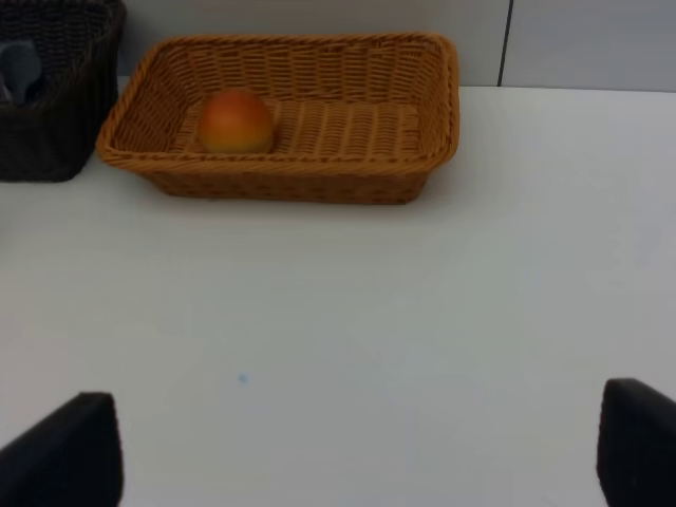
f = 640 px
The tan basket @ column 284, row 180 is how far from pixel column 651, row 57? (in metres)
~0.39 metres

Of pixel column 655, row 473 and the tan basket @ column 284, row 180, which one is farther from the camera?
The tan basket @ column 284, row 180

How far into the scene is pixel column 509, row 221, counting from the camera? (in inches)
~21 inches

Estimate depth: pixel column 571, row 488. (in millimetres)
~386 millimetres

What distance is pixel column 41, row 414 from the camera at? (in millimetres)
~435 millimetres

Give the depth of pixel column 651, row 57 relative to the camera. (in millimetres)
~641 millimetres

